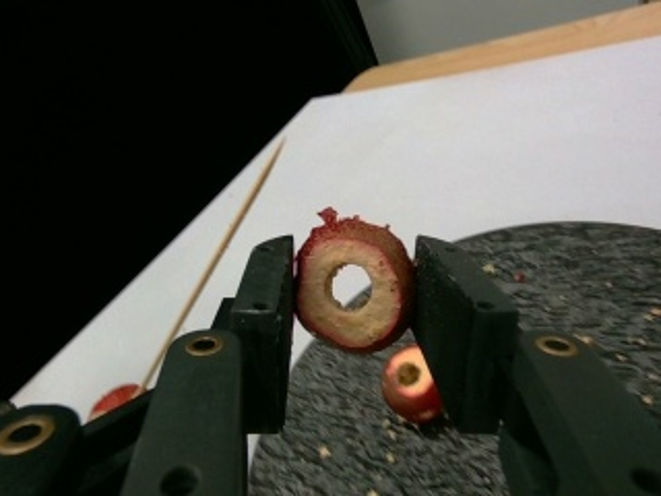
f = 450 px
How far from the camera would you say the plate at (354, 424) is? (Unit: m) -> 0.195 metres
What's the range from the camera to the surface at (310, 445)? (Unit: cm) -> 19.5 centimetres
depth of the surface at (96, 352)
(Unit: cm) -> 40.5 centimetres
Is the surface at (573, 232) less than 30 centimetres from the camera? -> yes
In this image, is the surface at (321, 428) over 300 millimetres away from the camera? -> no
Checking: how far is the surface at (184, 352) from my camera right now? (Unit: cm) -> 6.8 centimetres
